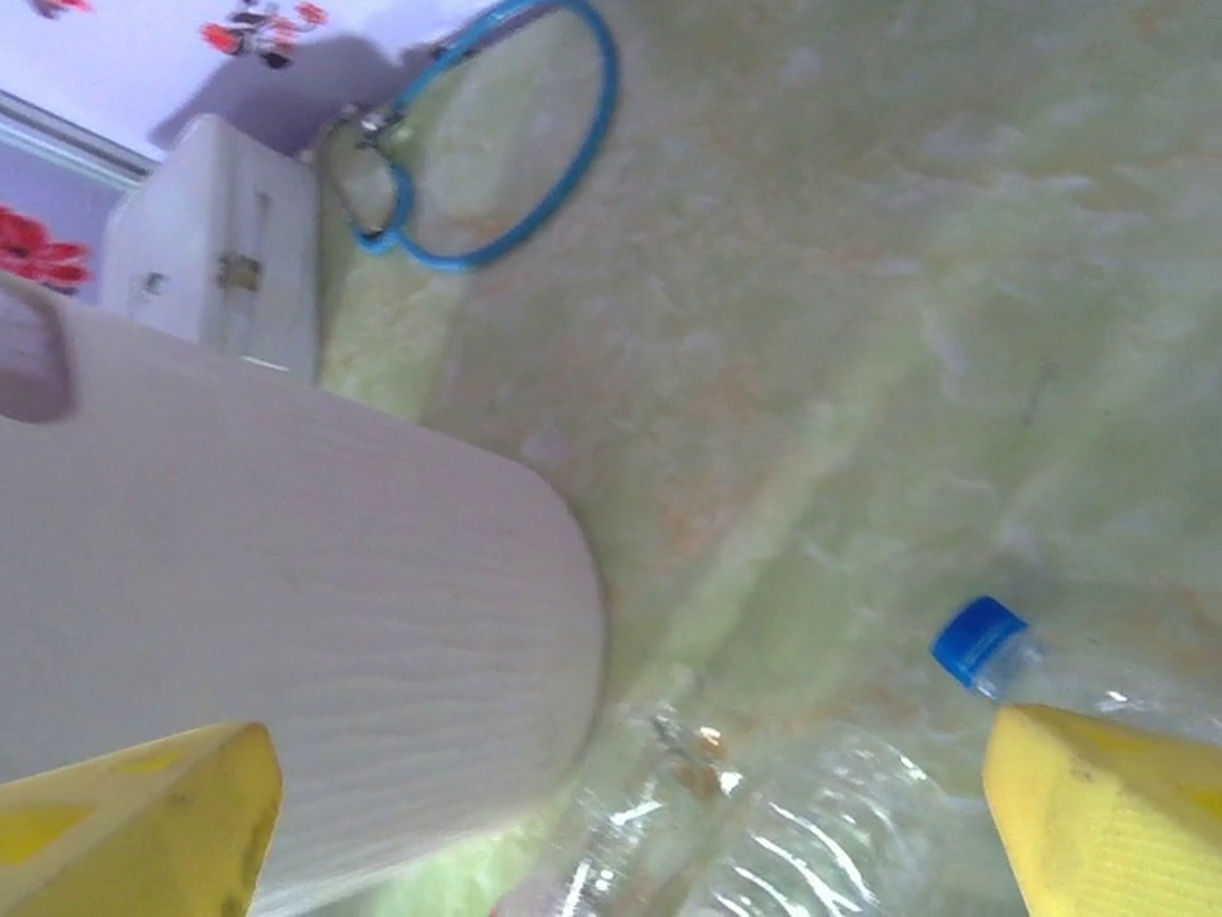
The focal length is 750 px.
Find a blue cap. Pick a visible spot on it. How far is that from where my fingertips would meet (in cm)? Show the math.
Where the fingertips would meet: pixel (630, 751), depth ~ 9.3 cm
Blue cap: pixel (974, 635), depth ~ 25.2 cm
Forward = object depth - fingertip depth = 25.2 - 9.3 = 15.9 cm
Right of the fingertips ~ 12.1 cm
Down from the fingertips ~ 2.3 cm
Total distance = sqrt(forward**2 + right**2 + down**2) = sqrt(15.9**2 + 12.1**2 + 2.3**2) = 20.1 cm
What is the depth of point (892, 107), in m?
0.341
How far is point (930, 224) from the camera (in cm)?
32.0
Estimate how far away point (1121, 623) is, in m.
0.254
